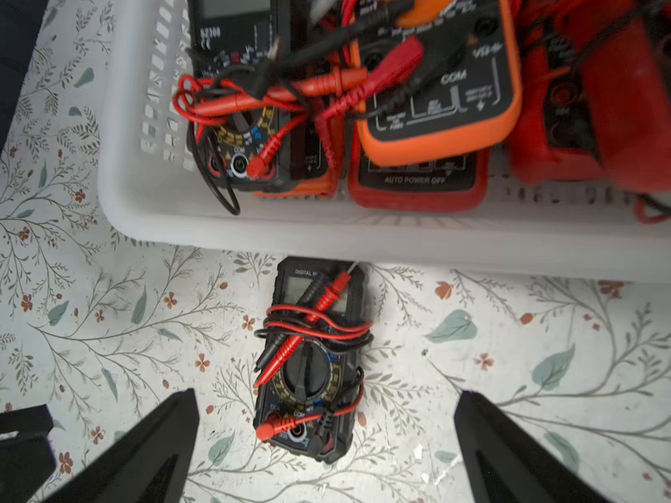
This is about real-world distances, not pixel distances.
Measured point to point, the spot at pixel <128, 264> and the spot at pixel <326, 238> are 259 mm apart.
The scene depth at the spot at pixel <67, 38> is 349 mm.
Seen from the camera, of the spot at pixel <63, 178> and the spot at pixel <326, 238> the further one is the spot at pixel <63, 178>.
The camera sees the spot at pixel <514, 27> at a depth of 151 mm.
